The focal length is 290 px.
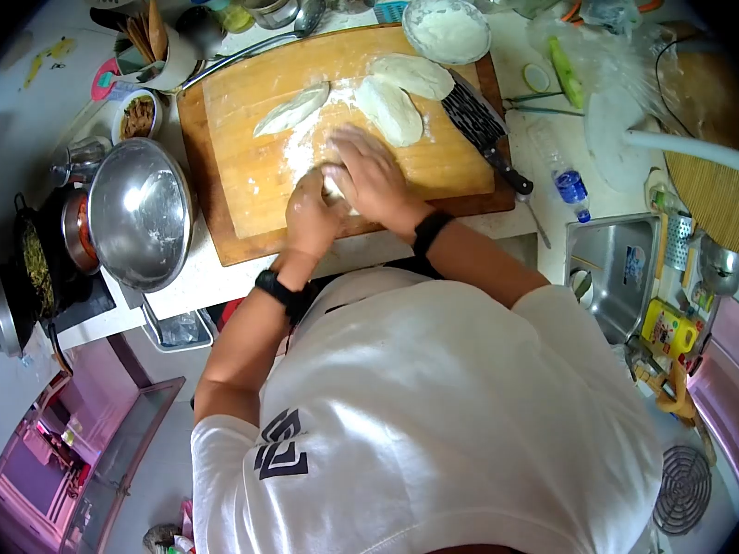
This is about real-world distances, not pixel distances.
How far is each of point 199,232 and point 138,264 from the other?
175 millimetres

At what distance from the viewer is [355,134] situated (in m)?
0.38

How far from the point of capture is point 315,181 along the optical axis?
0.37 m

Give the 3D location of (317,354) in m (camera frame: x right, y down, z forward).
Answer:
(-0.045, 0.067, 0.238)

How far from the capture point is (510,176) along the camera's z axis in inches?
16.36

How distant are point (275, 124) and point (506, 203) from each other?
411 mm

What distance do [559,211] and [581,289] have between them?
0.46m

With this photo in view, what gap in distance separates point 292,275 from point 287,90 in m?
0.30

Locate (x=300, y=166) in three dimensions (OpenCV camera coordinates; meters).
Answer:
(-0.110, -0.180, 0.425)

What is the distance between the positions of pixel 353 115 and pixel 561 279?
0.56 metres

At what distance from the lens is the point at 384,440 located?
0.16 meters

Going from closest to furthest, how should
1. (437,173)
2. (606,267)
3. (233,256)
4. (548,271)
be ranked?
(437,173), (233,256), (548,271), (606,267)

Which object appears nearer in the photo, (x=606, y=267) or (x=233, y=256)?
(x=233, y=256)

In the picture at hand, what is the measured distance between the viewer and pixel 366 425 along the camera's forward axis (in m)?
0.17

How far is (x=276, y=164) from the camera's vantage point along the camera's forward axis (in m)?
0.42

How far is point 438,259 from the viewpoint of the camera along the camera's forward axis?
1.234ft

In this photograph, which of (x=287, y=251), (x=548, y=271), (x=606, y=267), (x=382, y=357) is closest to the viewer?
(x=382, y=357)

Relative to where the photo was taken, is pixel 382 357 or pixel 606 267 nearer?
pixel 382 357

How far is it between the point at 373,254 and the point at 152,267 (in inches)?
18.75

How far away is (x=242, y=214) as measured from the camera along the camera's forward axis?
1.477 feet

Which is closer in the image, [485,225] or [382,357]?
[382,357]

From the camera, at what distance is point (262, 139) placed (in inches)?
15.76

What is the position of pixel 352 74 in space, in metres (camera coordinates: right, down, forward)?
(-0.024, -0.324, 0.369)
